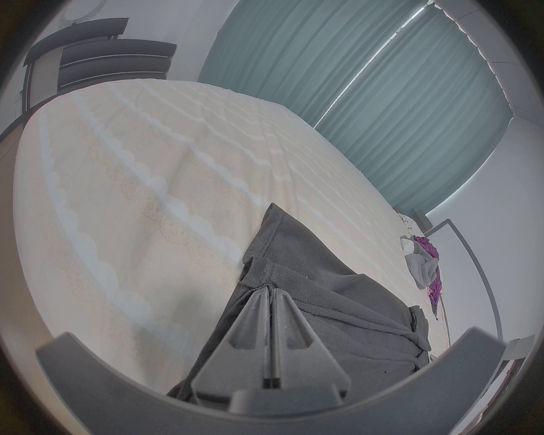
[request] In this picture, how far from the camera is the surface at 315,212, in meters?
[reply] It's roughly 0.238 meters from the lens.
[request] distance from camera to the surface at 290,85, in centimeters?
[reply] Maybe 114.9 centimeters.
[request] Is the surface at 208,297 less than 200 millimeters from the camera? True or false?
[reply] True.
